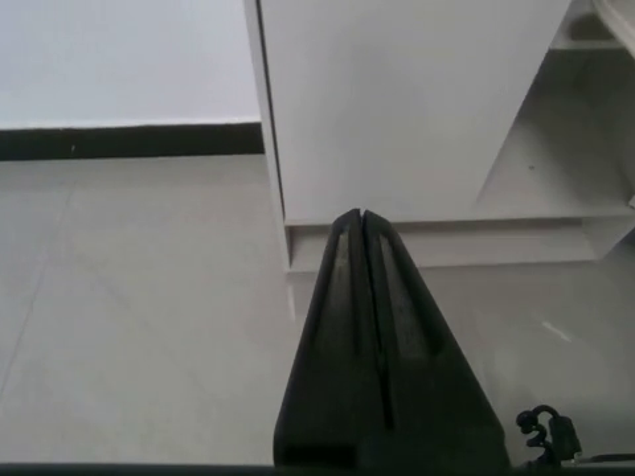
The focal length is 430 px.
Prompt: the depth at the surface at (x=249, y=191) in m? Leave out the unit.
Response: 0.599

Prompt: The surface at (x=434, y=154) — depth in m? Leave out the unit.
Response: 0.370

Prompt: I'd like to know the distance between the surface at (x=64, y=224) and the surface at (x=208, y=306). Answer in m. Leave out the unit.
Response: 0.234

Prompt: The surface at (x=64, y=224) — depth in m? Leave out the unit.
Response: 0.569

Prompt: Between the surface at (x=175, y=65) and the surface at (x=335, y=95), what's the distance in m? Leave out the unit.
Response: 0.292

Prompt: Tell me the distance from the viewpoint to the surface at (x=605, y=418). Answer in m. Leave out the unit.
Response: 0.439

